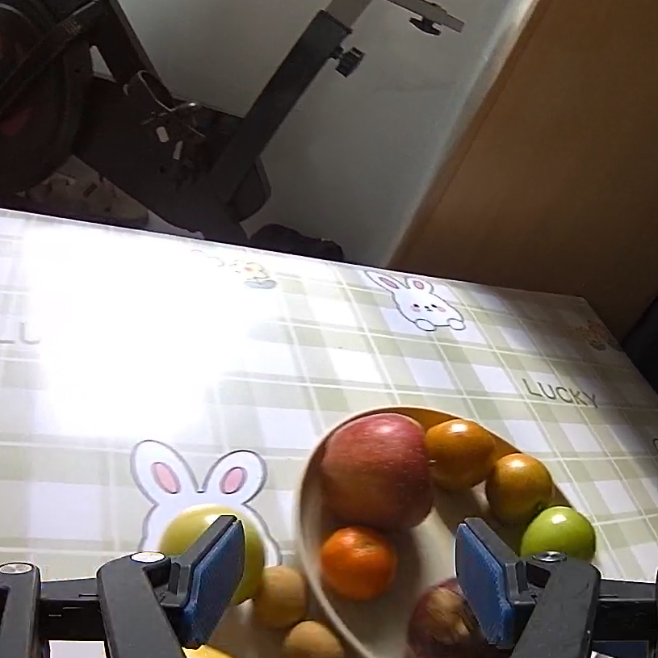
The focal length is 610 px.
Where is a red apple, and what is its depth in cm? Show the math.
Pixel: (375, 470)
Endpoints: (368, 415), (382, 528)
Size in pixels = √((382 - 368)² + (528 - 415)²) = 114 px
Physical size ≈ 5.9 cm
Distance from the camera = focal length · physical size / size in pixels = 610 · 5.9 / 114 = 31.6 cm
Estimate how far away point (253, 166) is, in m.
1.042
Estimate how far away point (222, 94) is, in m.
1.212
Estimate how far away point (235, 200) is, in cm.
108.0
